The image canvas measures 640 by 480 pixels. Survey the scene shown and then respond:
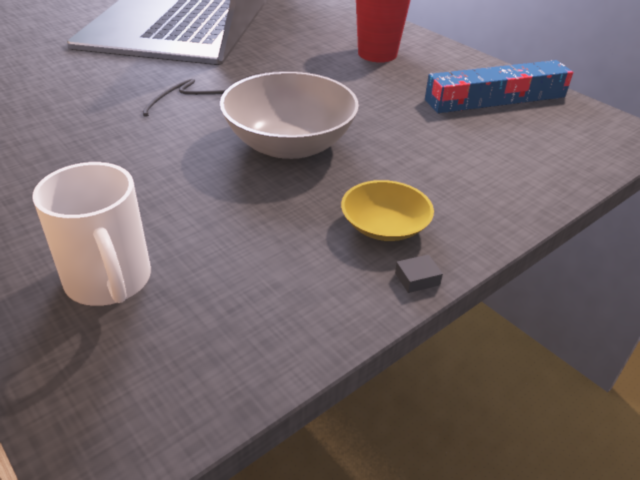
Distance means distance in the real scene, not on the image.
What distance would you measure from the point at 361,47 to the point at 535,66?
0.805 feet

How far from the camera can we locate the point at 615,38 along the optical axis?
1017mm

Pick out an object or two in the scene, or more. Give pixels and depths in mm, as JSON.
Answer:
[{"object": "block", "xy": [418, 273], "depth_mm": 514}, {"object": "box", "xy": [497, 86], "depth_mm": 764}]

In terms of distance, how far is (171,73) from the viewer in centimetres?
82.7

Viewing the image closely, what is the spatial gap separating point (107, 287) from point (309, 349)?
170mm

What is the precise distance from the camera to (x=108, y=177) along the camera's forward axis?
1.617ft

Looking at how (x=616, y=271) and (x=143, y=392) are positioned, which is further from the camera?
(x=616, y=271)

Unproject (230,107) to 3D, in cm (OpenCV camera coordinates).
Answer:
(-10.2, -15.1, 67.9)

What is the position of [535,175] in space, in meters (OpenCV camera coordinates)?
(0.239, -0.071, 0.662)

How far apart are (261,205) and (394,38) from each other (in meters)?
0.395

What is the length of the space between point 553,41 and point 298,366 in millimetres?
918

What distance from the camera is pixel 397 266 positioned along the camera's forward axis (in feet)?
1.722

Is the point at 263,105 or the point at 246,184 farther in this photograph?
the point at 263,105

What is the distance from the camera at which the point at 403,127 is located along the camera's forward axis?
0.734 m

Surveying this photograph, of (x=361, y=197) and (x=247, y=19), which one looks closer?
(x=361, y=197)

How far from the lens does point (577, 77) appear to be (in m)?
1.097

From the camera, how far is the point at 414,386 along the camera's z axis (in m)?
1.331

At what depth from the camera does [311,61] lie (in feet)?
2.863
